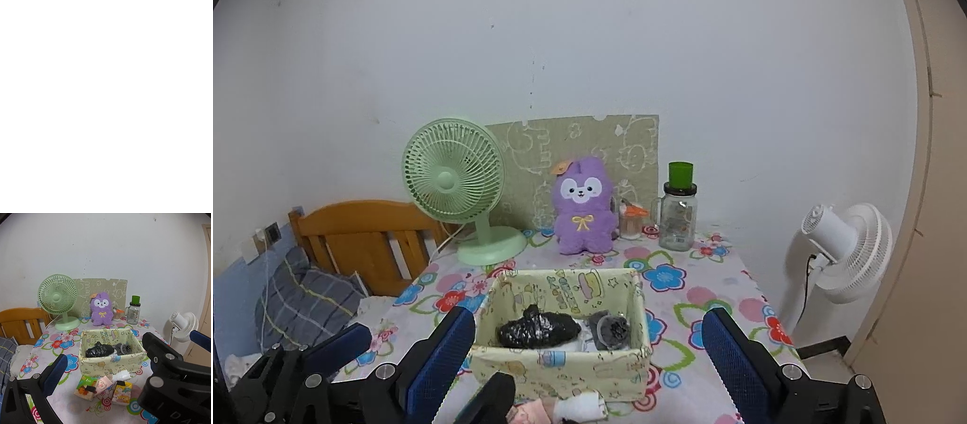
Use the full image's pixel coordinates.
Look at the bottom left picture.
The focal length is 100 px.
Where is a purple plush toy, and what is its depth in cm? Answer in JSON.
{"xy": [101, 308], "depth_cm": 60.2}
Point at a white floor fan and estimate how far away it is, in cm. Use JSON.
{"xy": [183, 325], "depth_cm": 66.8}
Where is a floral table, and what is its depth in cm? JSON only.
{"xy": [55, 347], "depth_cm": 41.4}
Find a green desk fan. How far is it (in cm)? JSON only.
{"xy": [58, 300], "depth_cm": 42.9}
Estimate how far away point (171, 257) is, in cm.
57.0
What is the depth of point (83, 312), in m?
0.72
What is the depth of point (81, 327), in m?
0.60
